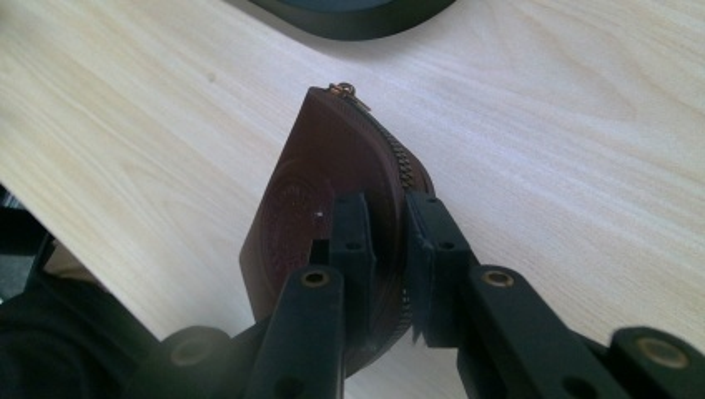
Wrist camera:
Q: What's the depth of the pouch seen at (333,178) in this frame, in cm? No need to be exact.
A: 13 cm
